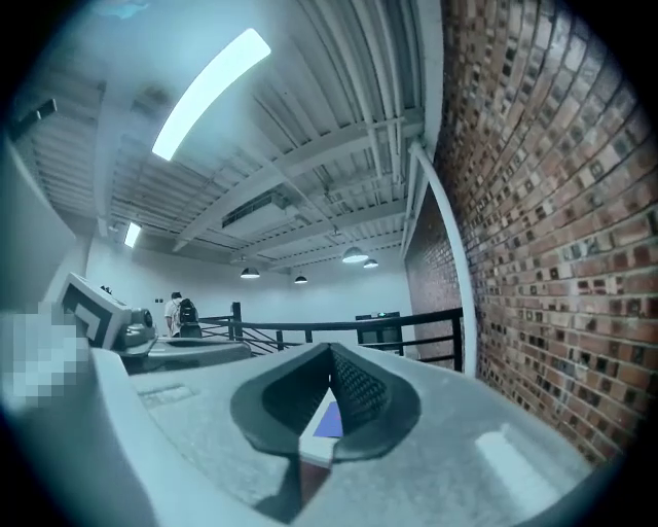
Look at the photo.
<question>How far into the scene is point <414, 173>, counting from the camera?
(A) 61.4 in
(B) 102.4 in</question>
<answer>A</answer>
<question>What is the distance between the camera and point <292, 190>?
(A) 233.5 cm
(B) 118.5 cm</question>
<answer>A</answer>
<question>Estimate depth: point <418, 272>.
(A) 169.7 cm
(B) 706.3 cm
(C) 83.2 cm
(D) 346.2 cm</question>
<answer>D</answer>
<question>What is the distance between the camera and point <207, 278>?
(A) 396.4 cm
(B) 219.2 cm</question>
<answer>A</answer>
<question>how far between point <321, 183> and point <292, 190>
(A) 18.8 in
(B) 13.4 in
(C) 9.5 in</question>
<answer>A</answer>
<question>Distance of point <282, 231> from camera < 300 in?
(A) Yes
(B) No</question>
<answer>A</answer>
